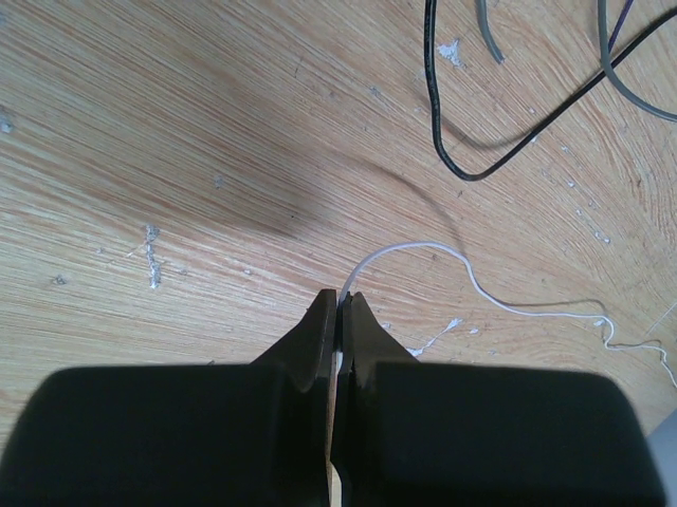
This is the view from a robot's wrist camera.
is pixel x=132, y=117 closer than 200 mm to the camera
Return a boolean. true
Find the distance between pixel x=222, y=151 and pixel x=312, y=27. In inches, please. 2 in
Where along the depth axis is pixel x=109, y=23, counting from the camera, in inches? 4 in
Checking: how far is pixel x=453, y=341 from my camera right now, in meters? 0.26 m
